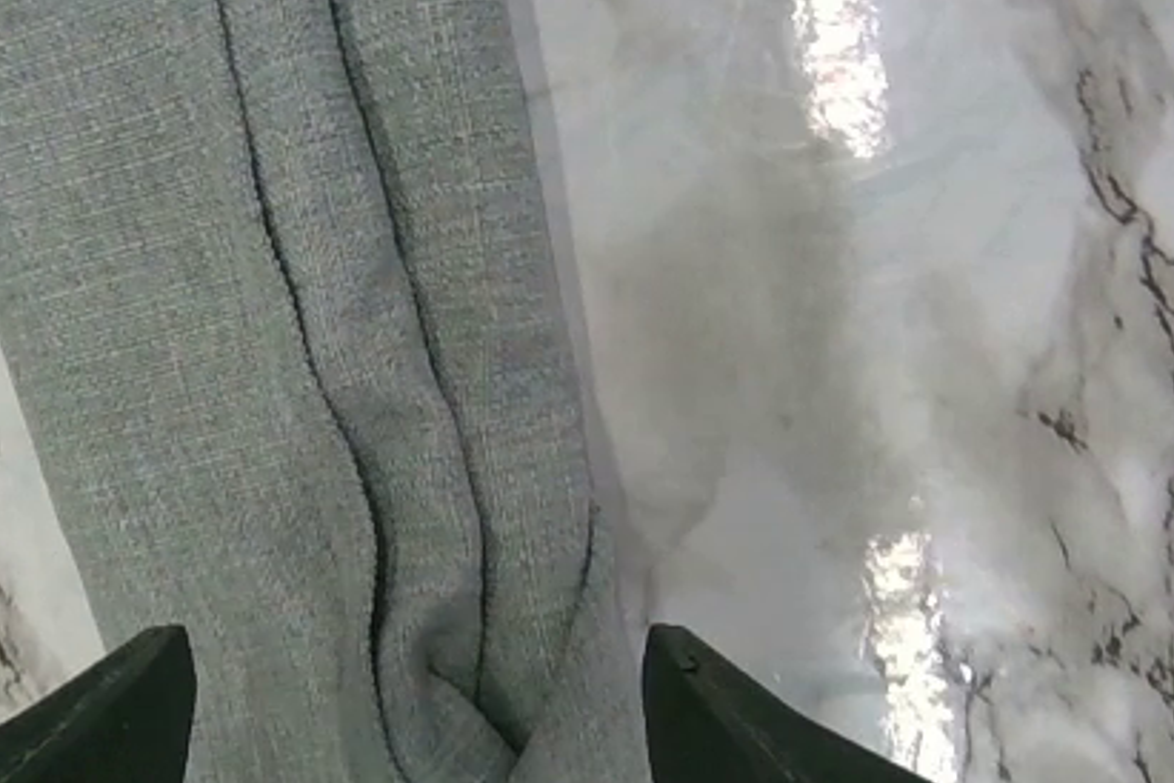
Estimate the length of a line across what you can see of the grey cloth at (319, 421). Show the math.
Real size ≈ 8.5 cm
Opposite edges: (52, 486), (571, 361)
Size in pixels = √((571 − 52)² + (486 − 361)²) = 534 px
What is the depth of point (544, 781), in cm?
16.4
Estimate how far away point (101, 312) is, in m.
0.170
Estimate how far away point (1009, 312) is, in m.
0.159
